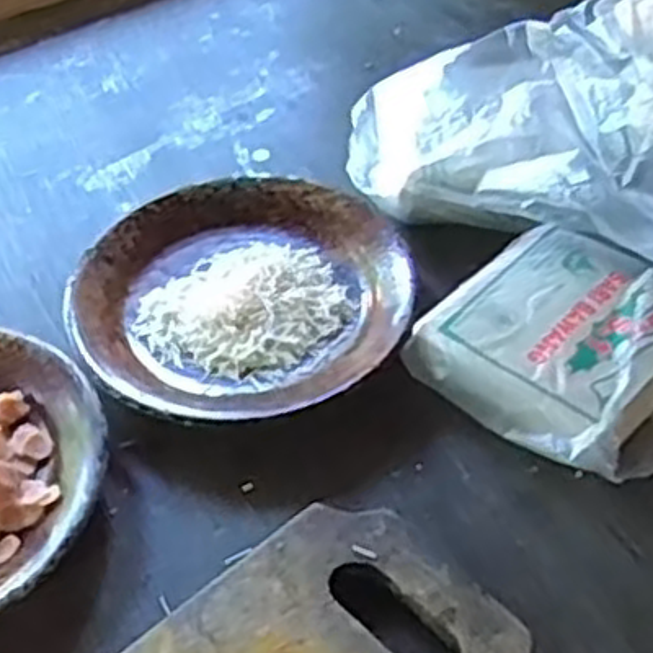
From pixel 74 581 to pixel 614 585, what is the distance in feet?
0.818

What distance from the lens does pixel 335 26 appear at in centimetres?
79.0

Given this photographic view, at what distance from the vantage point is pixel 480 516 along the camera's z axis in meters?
0.485

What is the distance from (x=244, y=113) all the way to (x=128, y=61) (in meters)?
0.116

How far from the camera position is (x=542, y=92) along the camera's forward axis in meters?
0.610

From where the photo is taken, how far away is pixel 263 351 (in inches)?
21.31

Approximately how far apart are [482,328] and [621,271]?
0.270ft

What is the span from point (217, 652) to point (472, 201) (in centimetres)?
28.5

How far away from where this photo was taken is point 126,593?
464 mm

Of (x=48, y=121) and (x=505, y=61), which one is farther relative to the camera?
(x=48, y=121)

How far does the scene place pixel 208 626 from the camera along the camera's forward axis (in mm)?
434

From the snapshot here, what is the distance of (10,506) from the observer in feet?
1.557

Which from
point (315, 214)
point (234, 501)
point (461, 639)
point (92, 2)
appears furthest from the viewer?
point (92, 2)

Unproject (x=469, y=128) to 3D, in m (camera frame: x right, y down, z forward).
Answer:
(0.082, -0.116, 0.605)

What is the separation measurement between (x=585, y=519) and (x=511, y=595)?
0.054 m

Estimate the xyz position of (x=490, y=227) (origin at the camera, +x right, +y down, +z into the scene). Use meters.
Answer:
(0.094, -0.057, 0.601)

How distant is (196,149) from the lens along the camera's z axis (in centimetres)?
68.8

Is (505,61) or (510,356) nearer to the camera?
(510,356)

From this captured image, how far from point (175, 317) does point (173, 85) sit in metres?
0.249

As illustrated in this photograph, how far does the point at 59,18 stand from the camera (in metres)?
0.838

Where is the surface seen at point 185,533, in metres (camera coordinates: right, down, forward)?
(-0.067, 0.097, 0.484)

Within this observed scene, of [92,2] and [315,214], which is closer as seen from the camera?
[315,214]

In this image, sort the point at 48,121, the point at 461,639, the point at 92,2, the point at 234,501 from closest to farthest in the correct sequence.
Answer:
the point at 461,639, the point at 234,501, the point at 48,121, the point at 92,2
